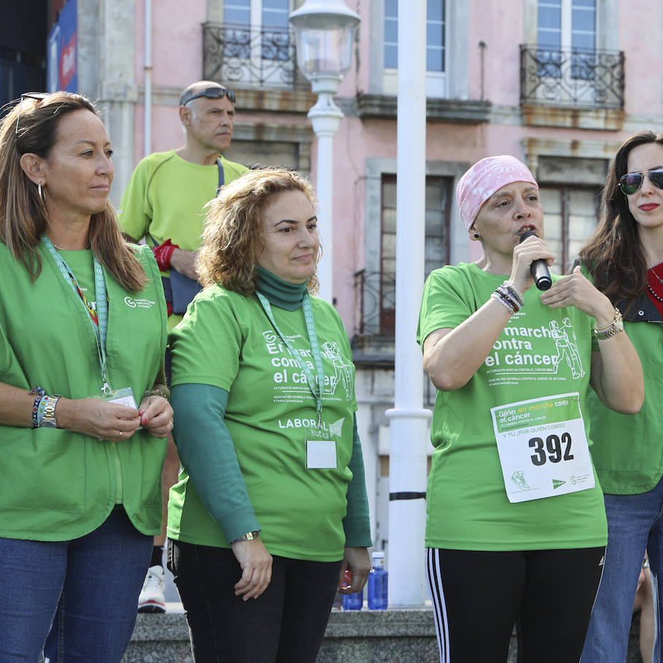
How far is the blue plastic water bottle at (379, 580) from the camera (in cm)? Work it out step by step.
Endpoints: (378, 551), (377, 609)
Actual size ≈ 28.4 cm
Size in the image = sqrt((378 - 377)^2 + (609 - 551)^2) = 58 px
Focal length ≈ 1330 px
Distance from the camera = focal length * actual size / size in the image = 1330 * 28.4 / 58 = 651.2 cm
